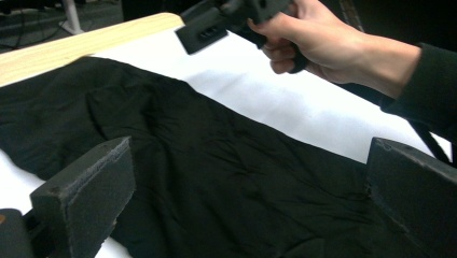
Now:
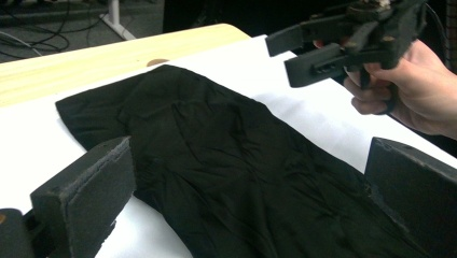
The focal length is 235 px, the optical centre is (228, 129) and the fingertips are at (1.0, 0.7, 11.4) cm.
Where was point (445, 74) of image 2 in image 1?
[332, 25]
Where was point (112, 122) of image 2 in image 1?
[23, 115]
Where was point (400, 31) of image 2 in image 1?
out of view
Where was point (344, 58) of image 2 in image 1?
[223, 20]
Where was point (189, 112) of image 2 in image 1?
[103, 97]
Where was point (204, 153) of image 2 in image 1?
[113, 132]
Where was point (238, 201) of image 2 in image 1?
[142, 169]
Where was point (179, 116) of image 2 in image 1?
[93, 102]
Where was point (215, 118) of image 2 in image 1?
[130, 100]
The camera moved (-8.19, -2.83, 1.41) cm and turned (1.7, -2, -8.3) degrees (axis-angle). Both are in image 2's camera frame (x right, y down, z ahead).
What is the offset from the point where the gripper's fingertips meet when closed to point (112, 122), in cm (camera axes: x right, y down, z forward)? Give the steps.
Match in image 1: (23, 115)
Lens distortion: small
Without the rotation = (23, 115) rotated by (-1.7, 2, 8.3) degrees = (41, 94)
Parallax in x = 41 - 112 = -71 px
Pixels from centre = 41 - 228 = -187 px
Depth = (focal length × move right - pixels from centre × move ahead) / parallax = (235 × (-8.19) - (-187) × 1.41) / (-71) = (-1924.65 - (-263.67)) / (-71) = -1660.98 / (-71) = 23.4 cm
Right of the camera = (x - centre x) × depth / focal length = (112 - 228) × 23.4 / 235 = -11.6 cm
Down from the camera = (y - centre y) × depth / focal length = (122 - 129) × 23.4 / 235 = -0.7 cm
From the fingertips = (right, down, depth) - fingertips = (-11.6, -0.7, 23.4) - (1.0, 0.7, 11.4) = (-12.6, -1.4, 12.0) cm
Between the fingers? no
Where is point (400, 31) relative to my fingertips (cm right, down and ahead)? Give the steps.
Match in image 1: out of view, so can't triangulate
Depth by eye ≈ 17.8 cm
Right of the camera ≈ 13.2 cm
Down from the camera ≈ -7.5 cm
From the fingertips = (right, down, depth) - fingertips = (13.2, -7.5, 17.8) - (1.0, 0.7, 11.4) = (12.2, -8.2, 6.4) cm
Between the fingers? no
